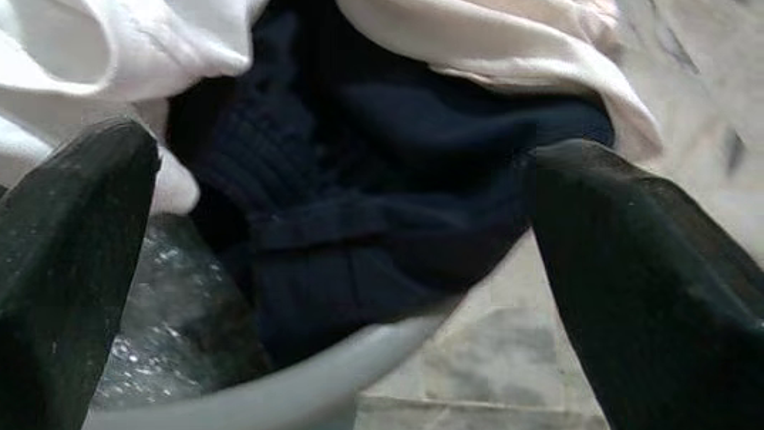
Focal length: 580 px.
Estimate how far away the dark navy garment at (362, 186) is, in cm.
21.3
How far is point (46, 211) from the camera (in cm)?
6.7
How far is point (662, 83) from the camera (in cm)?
111.3
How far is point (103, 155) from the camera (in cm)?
8.2
